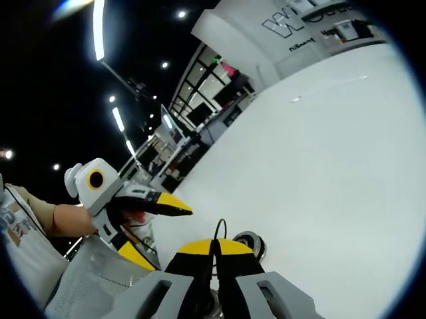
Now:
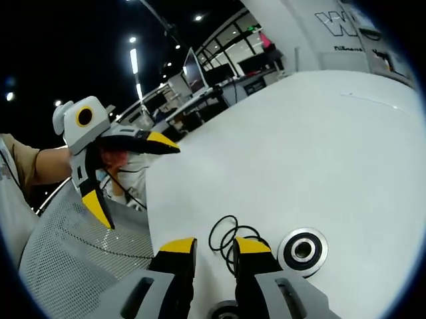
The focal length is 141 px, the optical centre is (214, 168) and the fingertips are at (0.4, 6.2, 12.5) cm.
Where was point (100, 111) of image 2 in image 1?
[110, 173]
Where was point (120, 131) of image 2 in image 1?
[132, 191]
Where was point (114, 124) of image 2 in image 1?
[126, 183]
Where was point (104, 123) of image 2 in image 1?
[116, 183]
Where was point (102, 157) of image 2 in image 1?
[122, 214]
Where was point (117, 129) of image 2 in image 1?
[129, 189]
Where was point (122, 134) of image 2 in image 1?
[134, 196]
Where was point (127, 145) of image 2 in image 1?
[140, 207]
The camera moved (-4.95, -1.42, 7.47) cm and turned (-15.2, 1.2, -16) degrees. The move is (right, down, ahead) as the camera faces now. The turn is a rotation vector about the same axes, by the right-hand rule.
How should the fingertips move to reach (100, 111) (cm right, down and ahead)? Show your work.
Same point in image 1: (110, 173)
Lens distortion: too large to triangulate
Depth ≈ 13.2 cm
Right of the camera ≈ -15.4 cm
Down from the camera ≈ -7.7 cm
From the fingertips = (right, down, depth) - fingertips = (-15.4, -7.7, 13.2) - (0.4, 6.2, 12.5) = (-15.8, -13.9, 0.7) cm
Between the fingers? no
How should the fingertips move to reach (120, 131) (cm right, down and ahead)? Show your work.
Same point in image 1: (132, 191)
Lens distortion: too large to triangulate
Depth ≈ 16.6 cm
Right of the camera ≈ -13.6 cm
Down from the camera ≈ -5.4 cm
From the fingertips = (right, down, depth) - fingertips = (-13.6, -5.4, 16.6) - (0.4, 6.2, 12.5) = (-14.0, -11.6, 4.1) cm
Between the fingers? no
